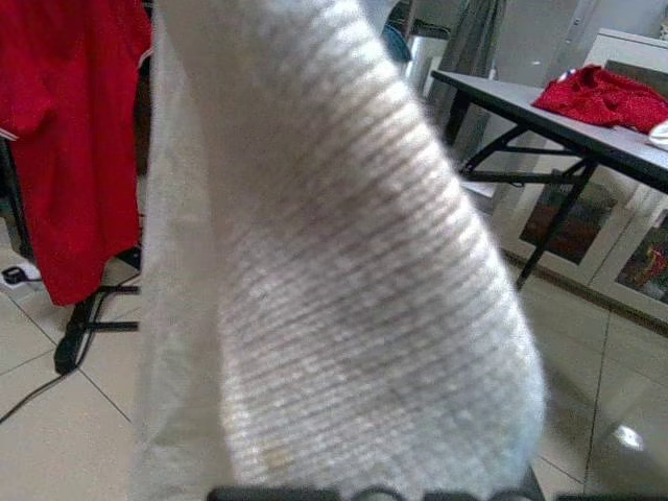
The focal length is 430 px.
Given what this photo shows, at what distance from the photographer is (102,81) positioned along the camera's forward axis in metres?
0.784

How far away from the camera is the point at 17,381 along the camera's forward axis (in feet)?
2.750

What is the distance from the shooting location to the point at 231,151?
9.5 centimetres

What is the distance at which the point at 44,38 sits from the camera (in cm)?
67.6

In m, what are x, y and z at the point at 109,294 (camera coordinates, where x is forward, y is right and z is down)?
(1.057, -0.570, 0.113)

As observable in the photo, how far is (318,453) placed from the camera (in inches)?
3.66

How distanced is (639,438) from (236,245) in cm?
131.1

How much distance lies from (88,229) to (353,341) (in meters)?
0.917

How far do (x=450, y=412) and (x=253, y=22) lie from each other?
0.274ft

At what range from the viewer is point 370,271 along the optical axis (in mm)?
82

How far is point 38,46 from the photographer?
2.207ft

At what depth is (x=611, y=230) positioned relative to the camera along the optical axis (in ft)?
4.434

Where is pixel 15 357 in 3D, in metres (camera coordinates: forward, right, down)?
(0.876, -0.668, 0.224)

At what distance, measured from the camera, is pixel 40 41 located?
0.673 m

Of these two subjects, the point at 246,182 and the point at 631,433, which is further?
the point at 631,433

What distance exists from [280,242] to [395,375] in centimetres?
3.6

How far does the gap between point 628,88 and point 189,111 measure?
3.338ft

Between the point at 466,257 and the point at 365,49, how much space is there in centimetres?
4.1

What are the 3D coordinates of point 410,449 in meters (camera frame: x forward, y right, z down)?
(0.088, 0.015, 0.041)

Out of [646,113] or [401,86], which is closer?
[401,86]
